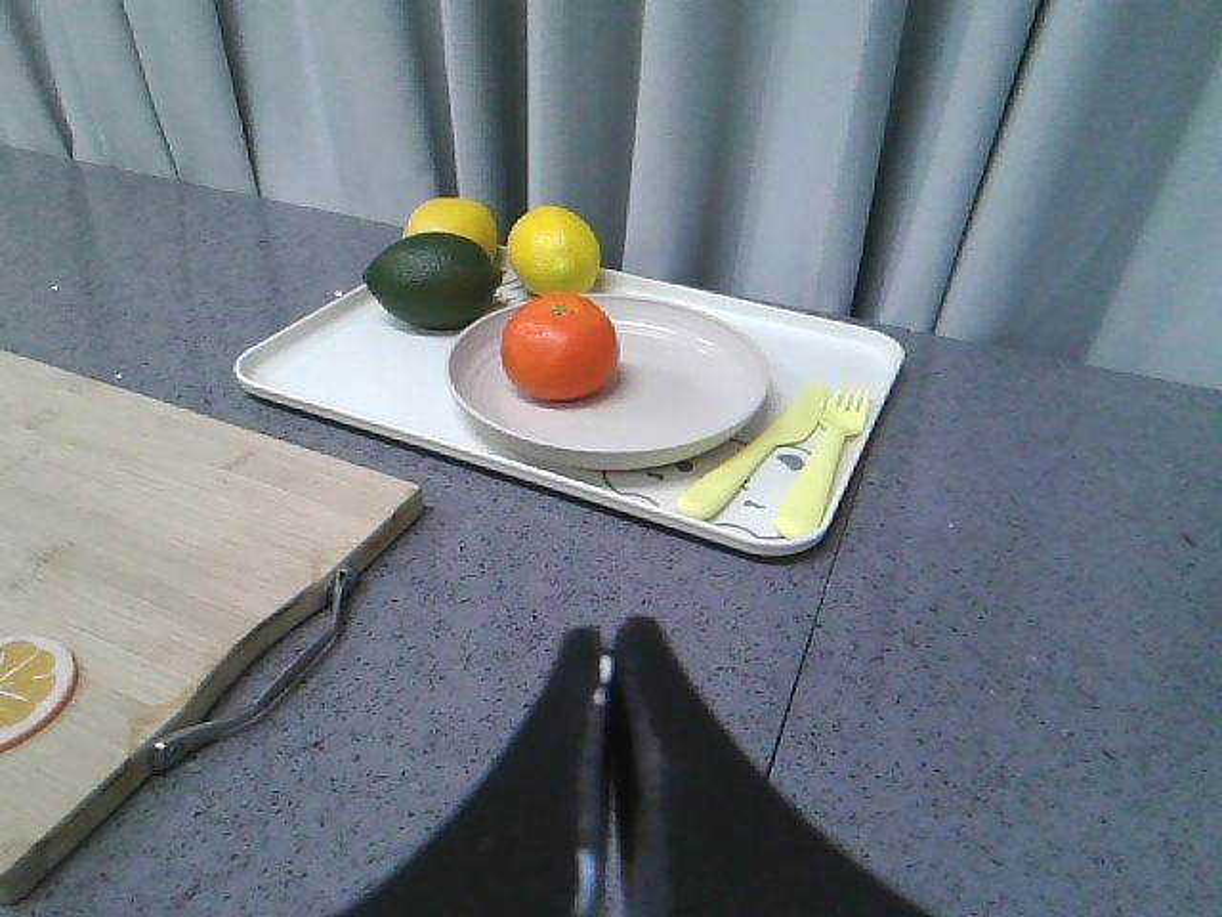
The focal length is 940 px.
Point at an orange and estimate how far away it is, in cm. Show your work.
Location: (558, 342)
Edge pixels: (503, 346), (617, 346)
Size in pixels = 617 - 503 = 114 px
True size ≈ 6.9 cm
Depth = focal length · true size / size in pixels = 940 · 6.9 / 114 = 56.9 cm
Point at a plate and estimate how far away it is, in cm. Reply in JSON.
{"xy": [690, 383], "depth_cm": 61.2}
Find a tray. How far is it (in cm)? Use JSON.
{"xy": [346, 363], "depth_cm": 61.3}
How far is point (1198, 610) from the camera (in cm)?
45.4
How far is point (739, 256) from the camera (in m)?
0.75
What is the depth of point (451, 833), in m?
0.07
